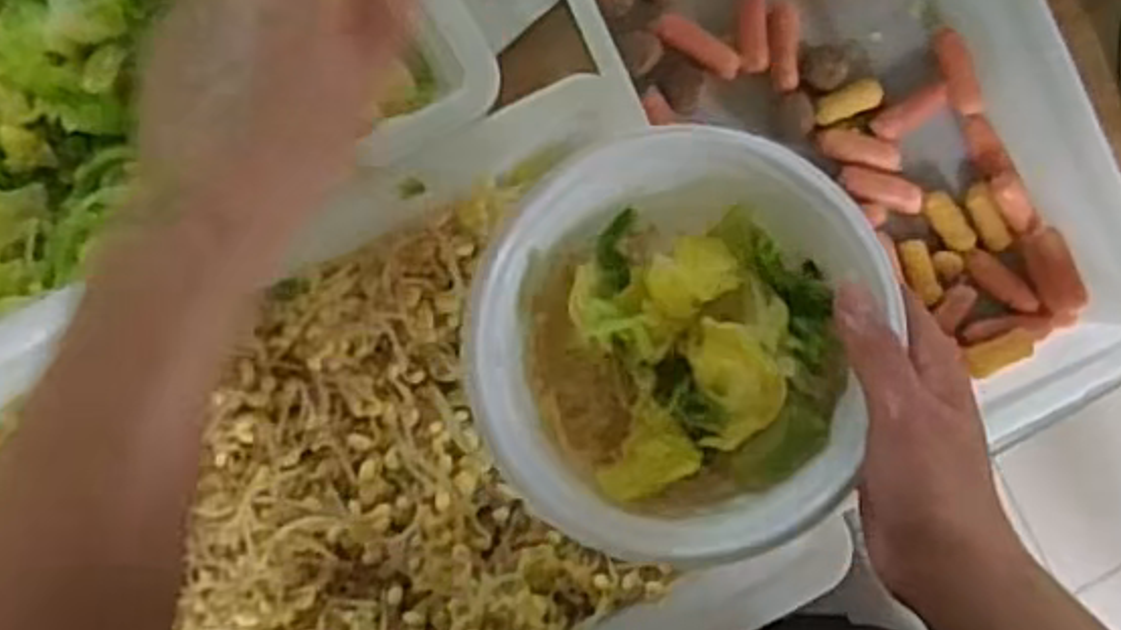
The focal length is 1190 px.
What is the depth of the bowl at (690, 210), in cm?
49.1
